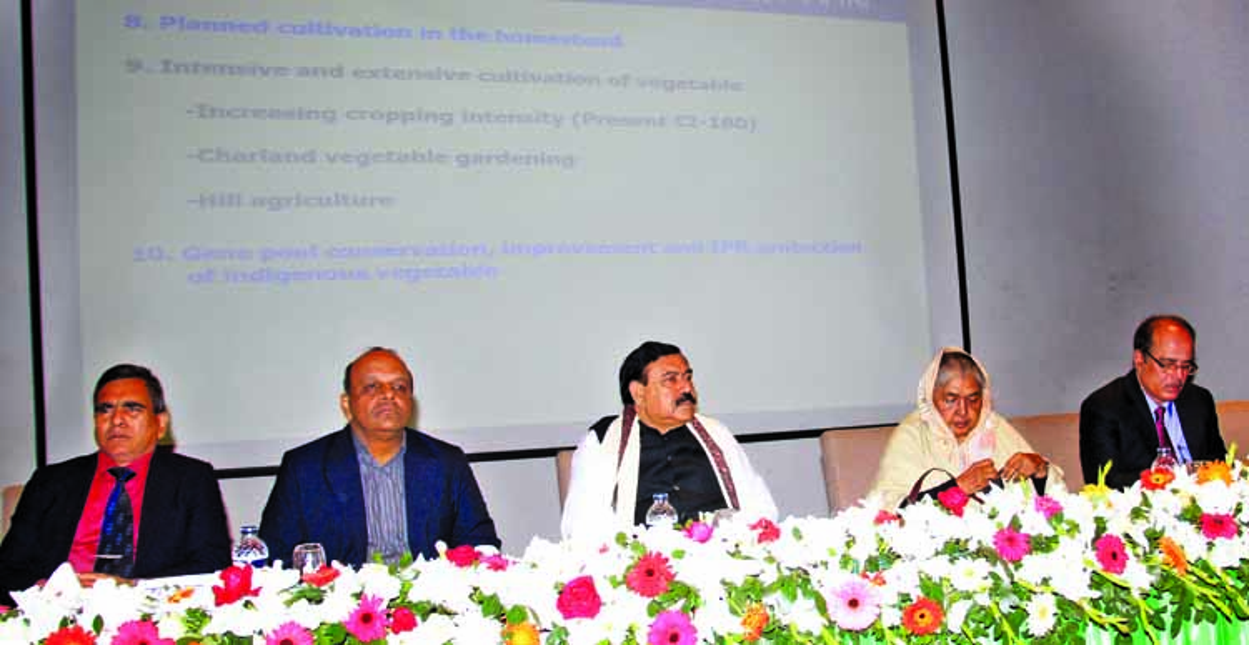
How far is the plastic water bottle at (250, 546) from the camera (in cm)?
202.0
